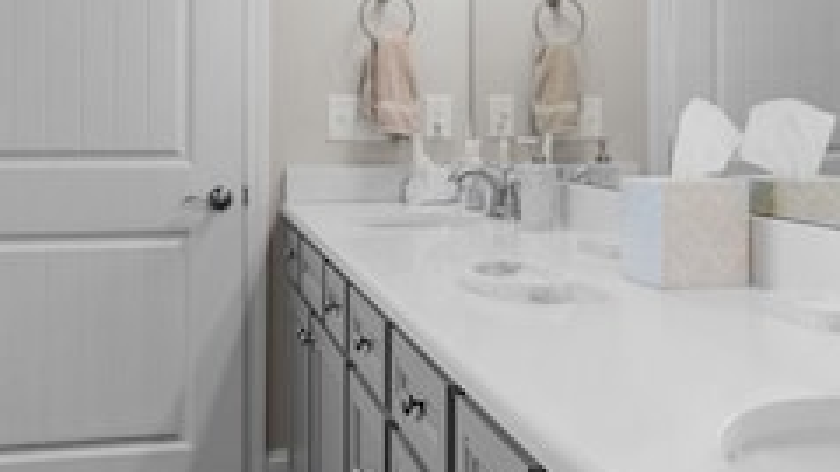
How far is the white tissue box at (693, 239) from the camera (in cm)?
161.5
